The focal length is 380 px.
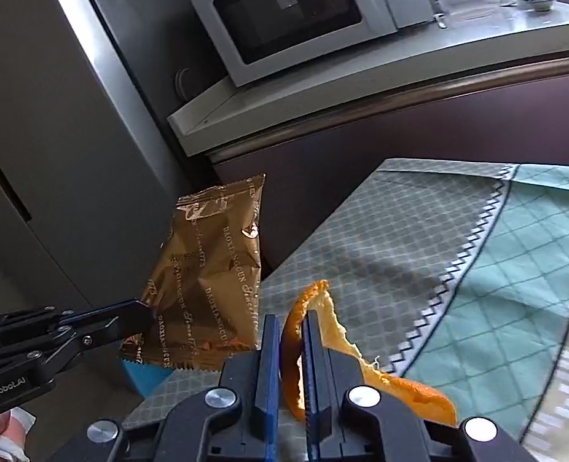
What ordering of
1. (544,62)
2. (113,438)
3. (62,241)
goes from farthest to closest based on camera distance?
(62,241) > (544,62) > (113,438)

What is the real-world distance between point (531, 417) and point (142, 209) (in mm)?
679

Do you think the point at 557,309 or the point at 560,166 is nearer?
the point at 557,309

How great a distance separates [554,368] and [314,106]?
0.496m

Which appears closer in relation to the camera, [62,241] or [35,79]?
[35,79]

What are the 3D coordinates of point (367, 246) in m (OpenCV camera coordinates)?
(0.071, 0.013, 0.318)

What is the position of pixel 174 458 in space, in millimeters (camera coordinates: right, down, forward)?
(-21, 43, 60)

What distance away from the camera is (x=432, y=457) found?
6.4 cm

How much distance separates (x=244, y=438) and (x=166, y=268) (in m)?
0.151

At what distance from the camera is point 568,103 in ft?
1.410

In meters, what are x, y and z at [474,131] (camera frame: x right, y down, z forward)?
(0.290, -0.152, 0.512)

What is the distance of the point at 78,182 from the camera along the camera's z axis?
0.686 meters

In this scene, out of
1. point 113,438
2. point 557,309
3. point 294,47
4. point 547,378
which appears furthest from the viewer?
point 294,47

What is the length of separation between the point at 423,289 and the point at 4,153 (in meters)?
0.913

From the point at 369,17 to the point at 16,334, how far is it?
2.315 ft

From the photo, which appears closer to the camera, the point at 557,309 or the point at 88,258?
the point at 557,309

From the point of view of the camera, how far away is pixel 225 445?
69 mm

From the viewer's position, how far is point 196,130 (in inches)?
25.54

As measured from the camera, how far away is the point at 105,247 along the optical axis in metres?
0.789

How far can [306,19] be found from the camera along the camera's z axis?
2.174ft

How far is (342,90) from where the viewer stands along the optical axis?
0.536 metres

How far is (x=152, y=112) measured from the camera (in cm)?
63.9

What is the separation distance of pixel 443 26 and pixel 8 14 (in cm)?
81.6
